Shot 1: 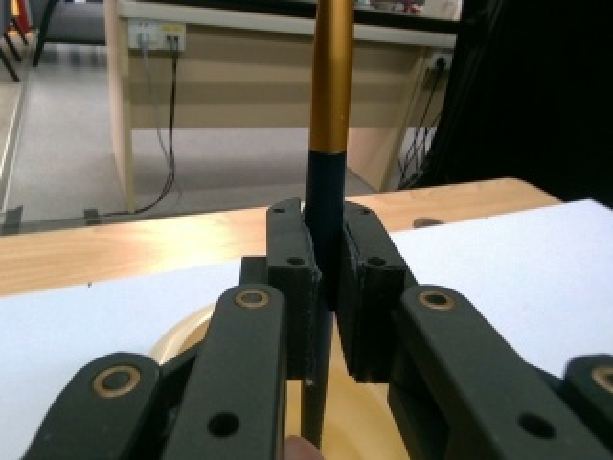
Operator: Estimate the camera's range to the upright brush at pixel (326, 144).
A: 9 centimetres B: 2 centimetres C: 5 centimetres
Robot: A
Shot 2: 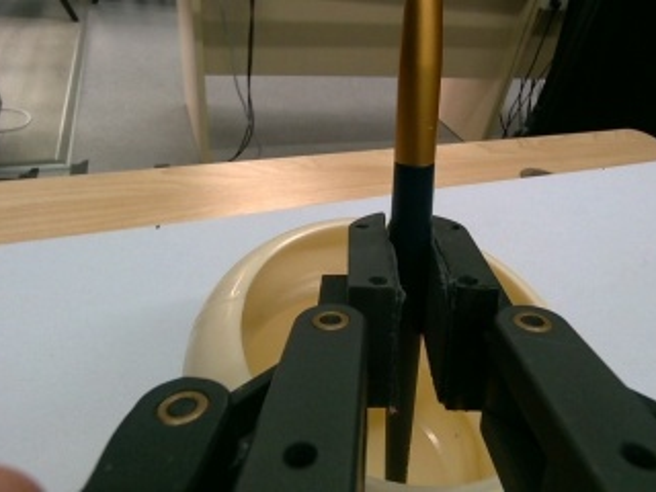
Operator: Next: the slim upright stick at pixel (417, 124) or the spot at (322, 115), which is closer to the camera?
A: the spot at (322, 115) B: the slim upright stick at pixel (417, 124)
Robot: B
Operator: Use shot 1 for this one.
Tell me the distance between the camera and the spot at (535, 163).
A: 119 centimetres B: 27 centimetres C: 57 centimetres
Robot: A
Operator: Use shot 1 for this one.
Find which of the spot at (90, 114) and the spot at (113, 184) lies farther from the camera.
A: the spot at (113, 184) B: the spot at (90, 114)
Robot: B
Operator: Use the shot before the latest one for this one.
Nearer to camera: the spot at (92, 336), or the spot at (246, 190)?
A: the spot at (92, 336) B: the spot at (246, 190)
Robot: A
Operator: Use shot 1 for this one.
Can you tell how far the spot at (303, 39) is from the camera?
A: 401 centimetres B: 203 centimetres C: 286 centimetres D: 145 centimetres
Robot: D
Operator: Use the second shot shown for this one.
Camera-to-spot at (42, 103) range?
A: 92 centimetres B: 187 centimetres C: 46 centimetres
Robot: B
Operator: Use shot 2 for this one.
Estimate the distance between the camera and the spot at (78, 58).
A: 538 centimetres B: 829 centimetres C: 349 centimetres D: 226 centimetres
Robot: D
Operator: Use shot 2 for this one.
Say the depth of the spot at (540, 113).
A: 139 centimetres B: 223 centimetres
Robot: A
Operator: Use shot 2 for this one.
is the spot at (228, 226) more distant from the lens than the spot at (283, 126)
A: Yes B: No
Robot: B
